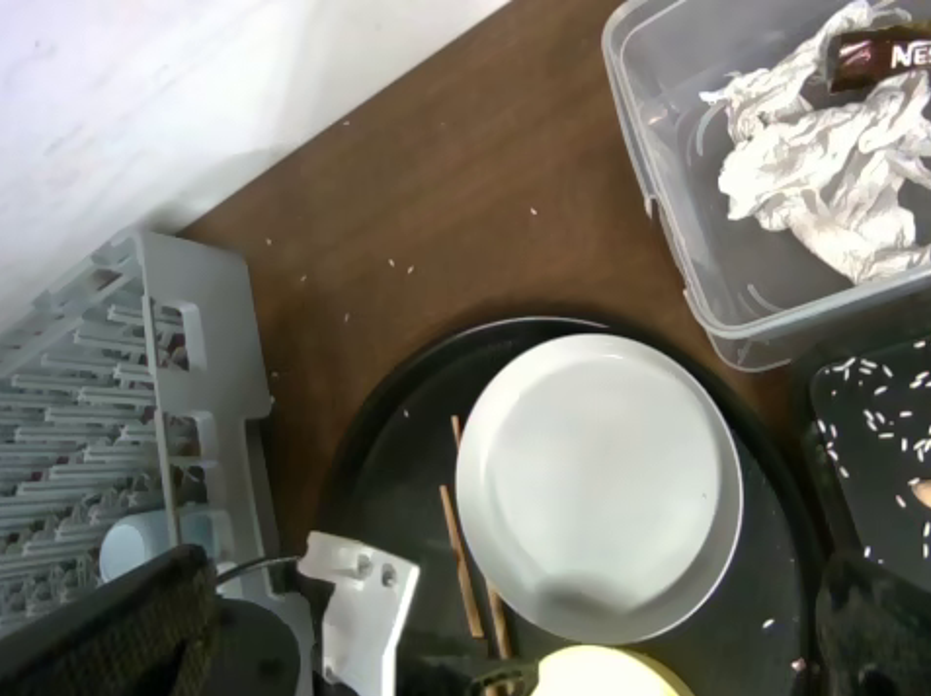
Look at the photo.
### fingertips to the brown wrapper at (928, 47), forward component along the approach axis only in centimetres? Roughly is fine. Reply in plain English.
The forward offset of the brown wrapper at (928, 47) from the gripper's fingertips along the approach axis is 28 cm.

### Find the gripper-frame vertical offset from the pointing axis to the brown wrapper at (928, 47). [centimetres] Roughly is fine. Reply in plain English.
Seen from the wrist camera, the brown wrapper at (928, 47) sits off the gripper axis vertically, at 8 cm up.

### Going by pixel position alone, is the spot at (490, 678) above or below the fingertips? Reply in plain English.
In the image, the spot at (490, 678) is below the fingertips.

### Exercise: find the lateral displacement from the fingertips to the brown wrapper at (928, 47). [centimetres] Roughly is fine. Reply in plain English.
The side offset from the fingertips to the brown wrapper at (928, 47) works out to 20 cm to the right.

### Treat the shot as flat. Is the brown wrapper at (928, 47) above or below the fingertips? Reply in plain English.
The brown wrapper at (928, 47) appears above the fingertips in the shot.

